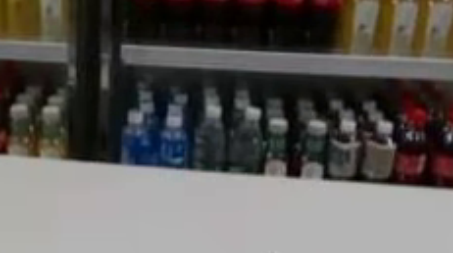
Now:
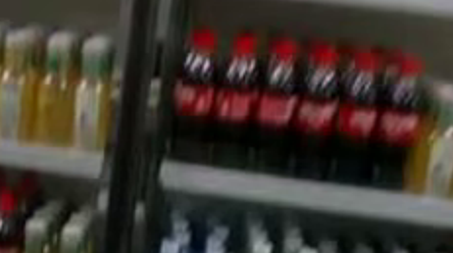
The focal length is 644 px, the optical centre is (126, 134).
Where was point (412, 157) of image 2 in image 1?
[339, 20]
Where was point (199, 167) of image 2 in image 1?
[154, 45]
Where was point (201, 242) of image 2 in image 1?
[163, 109]
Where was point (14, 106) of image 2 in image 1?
out of view
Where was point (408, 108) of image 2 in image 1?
out of view
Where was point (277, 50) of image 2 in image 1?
out of view
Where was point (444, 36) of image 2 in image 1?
out of view
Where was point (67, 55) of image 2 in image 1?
out of view
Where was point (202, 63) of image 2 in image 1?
out of view
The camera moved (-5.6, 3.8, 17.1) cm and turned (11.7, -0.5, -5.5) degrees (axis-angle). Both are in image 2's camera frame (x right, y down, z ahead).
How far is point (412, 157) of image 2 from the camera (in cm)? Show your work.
Same point in image 1: (339, 20)
Lens distortion: small
Corrected for the turn = (339, 20) rotated by (-11.7, 0.5, 5.5) degrees = (346, 173)
Parallax in x = 346 - 412 = -66 px
Pixels from centre = 346 - 126 = 220 px
Depth = (focal length · move right - pixels from centre · move ahead) / parallax = (644 · (-5.6) - 220 · 17.1) / (-66) = (-3606.4 - 3762) / (-66) = -7368.4 / (-66) = 111.6 cm
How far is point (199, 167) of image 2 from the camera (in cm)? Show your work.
Same point in image 1: (154, 45)
Lens distortion: small
Corrected for the turn = (154, 45) rotated by (-11.7, 0.5, 5.5) degrees = (161, 180)
Parallax in x = 161 - 199 = -38 px
Pixels from centre = 161 - 126 = 35 px
Depth = (focal length · move right - pixels from centre · move ahead) / parallax = (644 · (-5.6) - 35 · 17.1) / (-38) = (-3606.4 - 598.5) / (-38) = -4204.9 / (-38) = 110.7 cm
